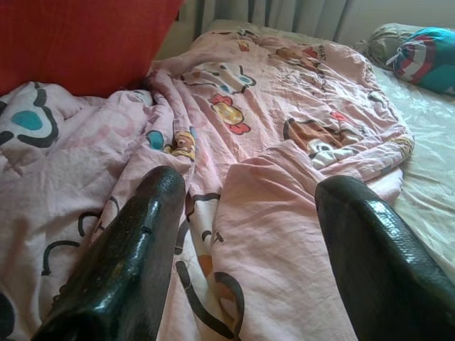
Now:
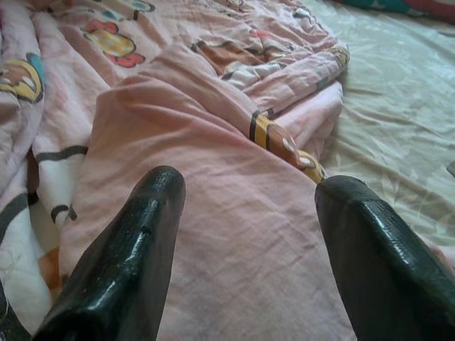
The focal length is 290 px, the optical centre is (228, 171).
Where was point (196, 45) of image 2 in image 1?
[288, 121]
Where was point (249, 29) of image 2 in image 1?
[330, 111]
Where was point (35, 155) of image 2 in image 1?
[192, 195]
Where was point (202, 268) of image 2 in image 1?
[299, 285]
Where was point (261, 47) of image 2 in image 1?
[338, 128]
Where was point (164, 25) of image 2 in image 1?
[263, 99]
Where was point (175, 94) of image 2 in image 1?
[287, 176]
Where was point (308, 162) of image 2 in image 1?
hidden
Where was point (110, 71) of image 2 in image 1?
[228, 138]
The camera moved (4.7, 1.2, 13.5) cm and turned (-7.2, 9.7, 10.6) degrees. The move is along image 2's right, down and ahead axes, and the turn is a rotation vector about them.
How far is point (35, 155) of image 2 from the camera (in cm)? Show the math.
Same point in image 1: (192, 195)
Lens distortion: small
With the camera's turn undone = (192, 195) rotated by (7.2, -9.7, -10.6) degrees = (143, 170)
Shift in x = 143 − 35 = 108 px
Pixels from centre = 143 − 228 = -85 px
Depth = (focal length × move right − pixels from centre × move ahead) ÷ shift = (290 × 4.7 − (-85) × 13.5) ÷ 108 = (1363 − (-1147.5)) ÷ 108 = 2510.5 ÷ 108 = 23.2 cm
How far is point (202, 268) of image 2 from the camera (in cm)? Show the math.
Same point in image 1: (299, 285)
Lens distortion: small
With the camera's turn undone = (299, 285) rotated by (7.2, -9.7, -10.6) degrees = (262, 233)
Shift in x = 262 − 202 = 60 px
Pixels from centre = 262 − 228 = 34 px
Depth = (focal length × move right − pixels from centre × move ahead) ÷ shift = (290 × 4.7 − 34 × 13.5) ÷ 60 = (1363 − 459) ÷ 60 = 904 ÷ 60 = 15.1 cm
